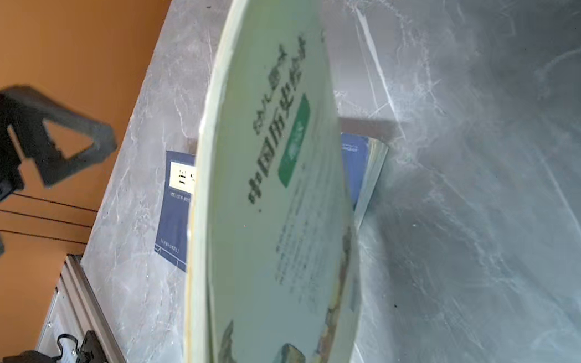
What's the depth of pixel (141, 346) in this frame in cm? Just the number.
46.7
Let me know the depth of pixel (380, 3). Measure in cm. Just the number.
35.8
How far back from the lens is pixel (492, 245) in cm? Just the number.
26.3
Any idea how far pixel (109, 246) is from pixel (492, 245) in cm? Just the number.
54.4
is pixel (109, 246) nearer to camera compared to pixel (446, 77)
no
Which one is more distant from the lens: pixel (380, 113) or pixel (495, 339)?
pixel (380, 113)
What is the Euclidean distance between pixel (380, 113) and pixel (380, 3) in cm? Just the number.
9.8
